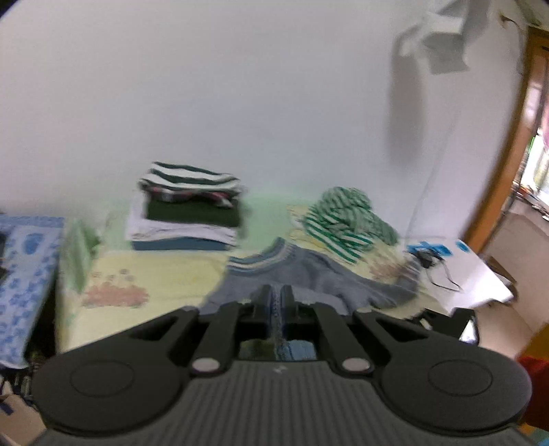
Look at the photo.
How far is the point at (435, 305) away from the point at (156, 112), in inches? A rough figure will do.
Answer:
34 inches
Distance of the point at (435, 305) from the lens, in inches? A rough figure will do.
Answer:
21 inches
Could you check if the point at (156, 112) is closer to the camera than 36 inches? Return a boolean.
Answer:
true
